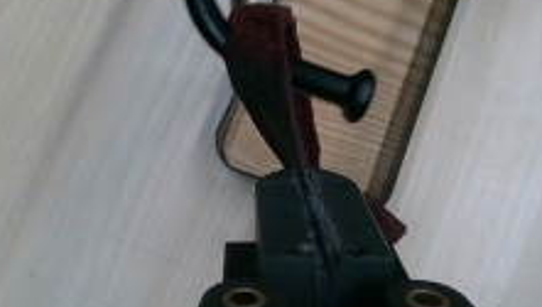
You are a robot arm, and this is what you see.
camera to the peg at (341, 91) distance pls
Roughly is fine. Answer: 11 cm
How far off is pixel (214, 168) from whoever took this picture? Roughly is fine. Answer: 31 cm
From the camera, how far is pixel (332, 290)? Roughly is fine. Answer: 8 cm
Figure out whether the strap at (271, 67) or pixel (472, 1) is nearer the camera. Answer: The strap at (271, 67)
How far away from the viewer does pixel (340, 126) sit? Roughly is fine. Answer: 31 cm
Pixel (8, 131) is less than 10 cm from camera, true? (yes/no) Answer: No
